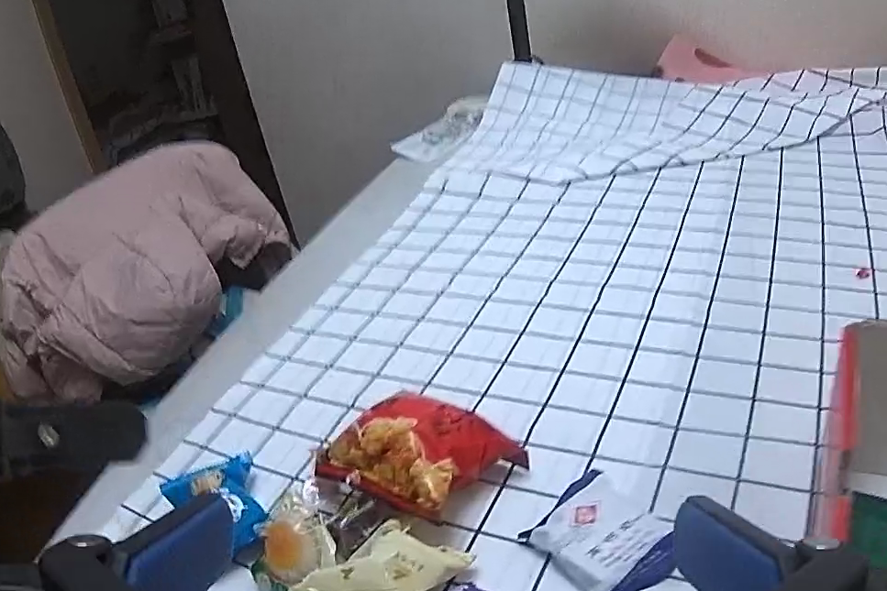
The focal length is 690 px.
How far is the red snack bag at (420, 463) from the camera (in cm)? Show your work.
Real size ≈ 6.8 cm
Endpoints: (401, 510), (446, 403)
Apparent size = √((446 - 401)² + (510 - 403)²) = 116 px
Distance from the camera = focal length × real size / apparent size = 690 × 6.8 / 116 = 40.4 cm
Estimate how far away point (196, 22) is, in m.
2.55
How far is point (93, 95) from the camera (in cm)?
303.5
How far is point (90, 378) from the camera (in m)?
1.05
